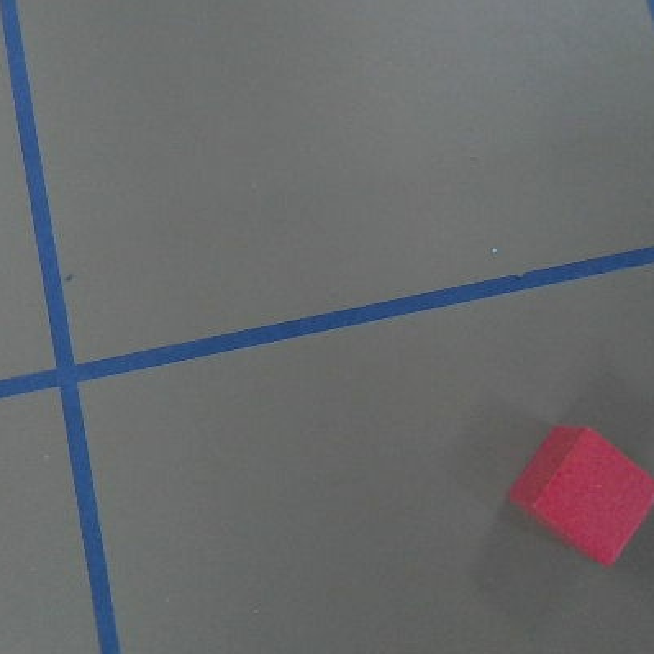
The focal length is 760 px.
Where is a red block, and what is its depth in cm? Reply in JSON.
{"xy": [579, 485], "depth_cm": 36.8}
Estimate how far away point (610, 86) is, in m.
0.438
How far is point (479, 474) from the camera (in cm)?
40.8
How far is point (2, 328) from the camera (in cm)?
39.6
